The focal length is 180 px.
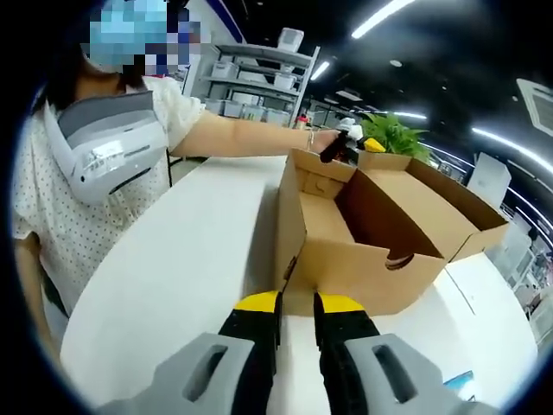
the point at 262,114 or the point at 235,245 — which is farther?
the point at 262,114

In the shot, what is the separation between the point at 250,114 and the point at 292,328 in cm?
262.8

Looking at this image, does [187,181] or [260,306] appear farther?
[187,181]

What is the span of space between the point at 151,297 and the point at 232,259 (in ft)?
0.33

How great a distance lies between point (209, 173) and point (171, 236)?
217mm

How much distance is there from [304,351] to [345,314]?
0.265 ft

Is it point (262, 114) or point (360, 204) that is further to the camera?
point (262, 114)

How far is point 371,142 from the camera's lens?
33.1 cm

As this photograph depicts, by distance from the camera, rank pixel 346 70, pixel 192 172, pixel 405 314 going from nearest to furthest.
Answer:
pixel 405 314 < pixel 192 172 < pixel 346 70

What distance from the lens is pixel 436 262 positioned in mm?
122

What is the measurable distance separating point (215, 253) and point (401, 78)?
422.4 centimetres

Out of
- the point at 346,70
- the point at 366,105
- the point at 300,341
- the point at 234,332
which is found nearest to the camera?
the point at 234,332

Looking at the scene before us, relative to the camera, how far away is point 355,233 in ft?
0.98

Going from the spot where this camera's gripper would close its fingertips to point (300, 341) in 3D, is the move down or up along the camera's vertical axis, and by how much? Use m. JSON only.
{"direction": "down", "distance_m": 0.060}

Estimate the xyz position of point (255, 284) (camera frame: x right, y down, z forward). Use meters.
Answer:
(-0.037, 0.075, 0.174)

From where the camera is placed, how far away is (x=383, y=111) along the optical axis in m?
4.56

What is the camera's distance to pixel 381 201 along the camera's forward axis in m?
0.25

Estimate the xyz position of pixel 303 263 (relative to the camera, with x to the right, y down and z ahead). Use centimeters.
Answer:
(0.8, 3.3, 11.1)

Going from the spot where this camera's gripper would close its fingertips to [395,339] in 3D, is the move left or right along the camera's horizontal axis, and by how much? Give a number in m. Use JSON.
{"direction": "right", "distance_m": 0.031}

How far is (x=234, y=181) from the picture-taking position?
1.204 ft

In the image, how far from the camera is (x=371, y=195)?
11.06 inches

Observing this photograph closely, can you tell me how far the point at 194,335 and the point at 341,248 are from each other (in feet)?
0.44

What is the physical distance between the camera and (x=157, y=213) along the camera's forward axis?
0.21m

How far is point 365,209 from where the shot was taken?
29.1 cm

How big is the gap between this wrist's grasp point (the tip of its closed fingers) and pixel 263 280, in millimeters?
70

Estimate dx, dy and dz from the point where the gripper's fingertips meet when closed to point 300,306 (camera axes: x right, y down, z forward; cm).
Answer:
(-0.4, 2.4, 0.9)

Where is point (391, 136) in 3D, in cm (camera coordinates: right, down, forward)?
(42.0, -31.3, 63.2)
